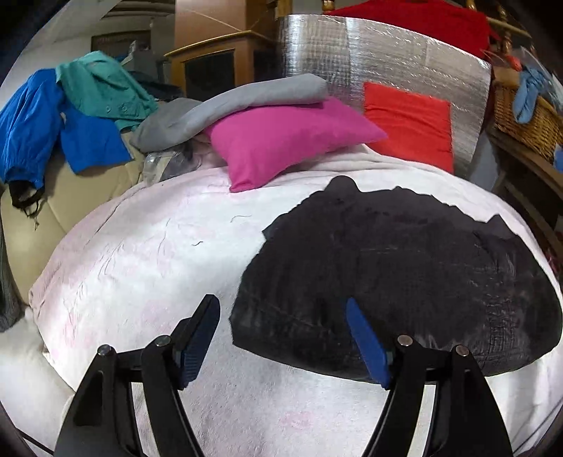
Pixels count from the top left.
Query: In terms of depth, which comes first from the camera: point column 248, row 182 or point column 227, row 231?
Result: Point column 227, row 231
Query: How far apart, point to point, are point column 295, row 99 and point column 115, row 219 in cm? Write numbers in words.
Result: Forty-seven centimetres
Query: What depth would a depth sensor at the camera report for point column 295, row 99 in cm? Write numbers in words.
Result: Thirty-nine centimetres
